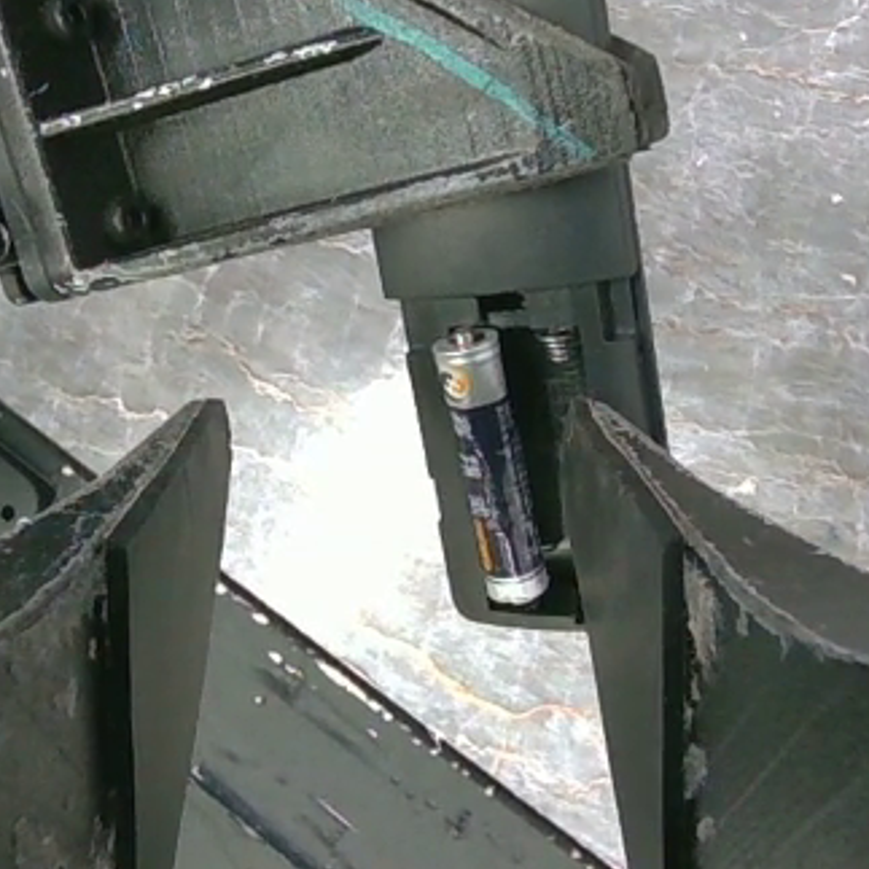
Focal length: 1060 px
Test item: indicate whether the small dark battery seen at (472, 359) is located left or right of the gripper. Confirmed: right.
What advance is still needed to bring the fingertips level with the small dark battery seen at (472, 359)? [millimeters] 9 mm along the approach axis.
